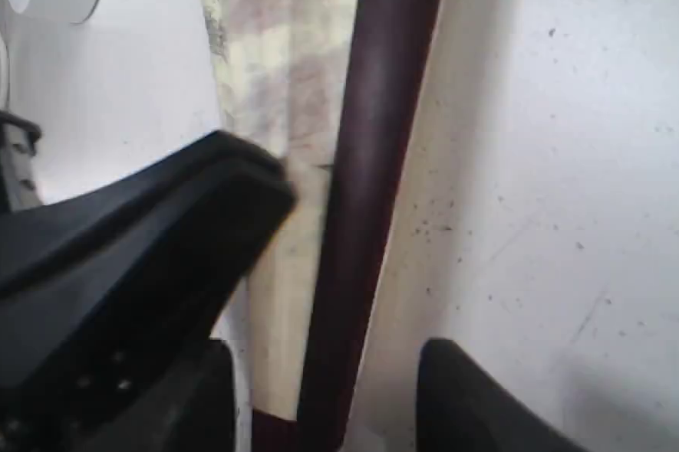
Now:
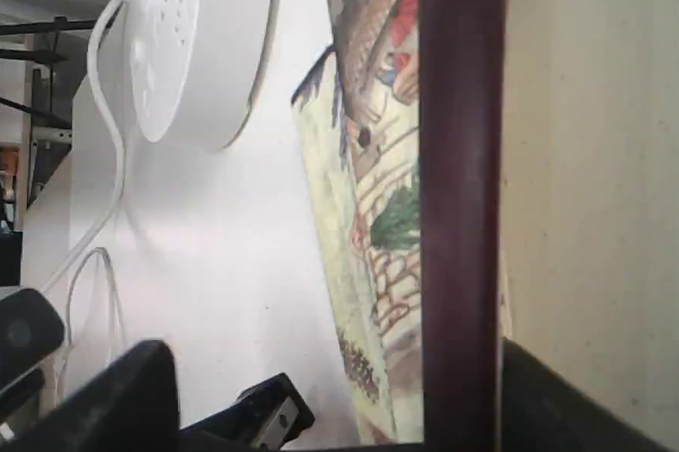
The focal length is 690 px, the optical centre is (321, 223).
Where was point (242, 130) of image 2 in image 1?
out of view
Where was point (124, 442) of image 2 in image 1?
on the gripper
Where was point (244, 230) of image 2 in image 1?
[104, 77]
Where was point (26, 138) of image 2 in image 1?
out of view
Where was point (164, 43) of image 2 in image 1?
out of view
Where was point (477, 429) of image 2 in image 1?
on the gripper
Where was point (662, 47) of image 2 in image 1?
out of view
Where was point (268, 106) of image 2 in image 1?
out of view
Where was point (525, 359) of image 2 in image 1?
on the gripper
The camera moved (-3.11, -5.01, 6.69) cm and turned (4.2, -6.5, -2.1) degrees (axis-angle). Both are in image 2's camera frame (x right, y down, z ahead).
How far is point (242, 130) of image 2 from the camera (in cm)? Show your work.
Same point in image 1: out of view, so can't triangulate
Estimated depth: about 27.5 cm
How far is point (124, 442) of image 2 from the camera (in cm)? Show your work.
Same point in image 1: it moves with the camera, so can't triangulate
Estimated depth: about 9.3 cm
